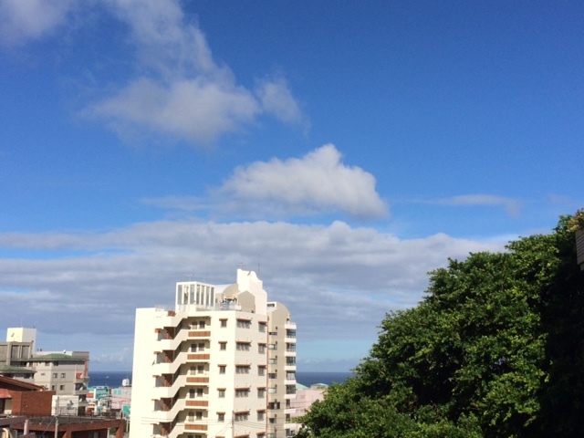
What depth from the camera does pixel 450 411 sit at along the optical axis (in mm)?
30875

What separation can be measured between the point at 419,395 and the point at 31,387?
1357 inches

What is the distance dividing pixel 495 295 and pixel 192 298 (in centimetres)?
5202

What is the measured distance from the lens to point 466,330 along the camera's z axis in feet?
101

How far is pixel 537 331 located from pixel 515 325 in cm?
103

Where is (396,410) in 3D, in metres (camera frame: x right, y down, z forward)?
(5.40, 9.88, 32.00)

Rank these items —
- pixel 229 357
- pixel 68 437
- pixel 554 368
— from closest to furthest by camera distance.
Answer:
pixel 554 368, pixel 68 437, pixel 229 357

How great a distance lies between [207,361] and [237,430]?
8.56 meters

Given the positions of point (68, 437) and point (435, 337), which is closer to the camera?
point (435, 337)

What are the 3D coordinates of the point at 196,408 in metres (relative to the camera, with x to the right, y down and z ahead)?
(-11.12, 22.08, 72.19)

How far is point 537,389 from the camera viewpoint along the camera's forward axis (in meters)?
25.2

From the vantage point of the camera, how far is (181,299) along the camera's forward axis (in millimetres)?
76438

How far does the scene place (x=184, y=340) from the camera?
243ft

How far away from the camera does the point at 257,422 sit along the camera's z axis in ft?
250

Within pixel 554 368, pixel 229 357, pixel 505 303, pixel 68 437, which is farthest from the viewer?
pixel 229 357

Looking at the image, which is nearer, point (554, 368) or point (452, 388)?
point (554, 368)

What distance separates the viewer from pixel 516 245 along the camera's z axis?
107 feet

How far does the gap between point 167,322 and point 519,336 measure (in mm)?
53097

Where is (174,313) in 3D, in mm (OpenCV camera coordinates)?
(-14280, 11502, 75375)

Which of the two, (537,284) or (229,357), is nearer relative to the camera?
(537,284)

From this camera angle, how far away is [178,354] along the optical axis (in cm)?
7400

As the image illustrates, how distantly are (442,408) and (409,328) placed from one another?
4769 millimetres

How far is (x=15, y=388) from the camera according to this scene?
50625mm
